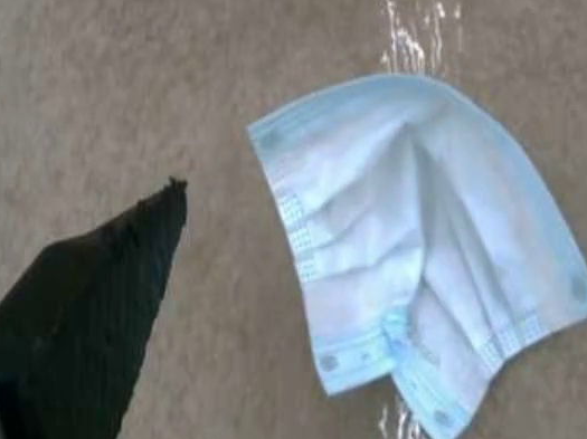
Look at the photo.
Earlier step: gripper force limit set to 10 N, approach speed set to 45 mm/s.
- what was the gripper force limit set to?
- The gripper force limit was set to 10 N.
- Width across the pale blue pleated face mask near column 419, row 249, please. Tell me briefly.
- Around 10.2 centimeters across.
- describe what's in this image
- A disposable face mask lies on a brownish-grey surface near strips of clear shiny material, with a dark gripper finger coming in from the lower left.
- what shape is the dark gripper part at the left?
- It's wedge-like, tapering to a narrow tip.
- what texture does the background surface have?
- mottled, speckled brownish-grey
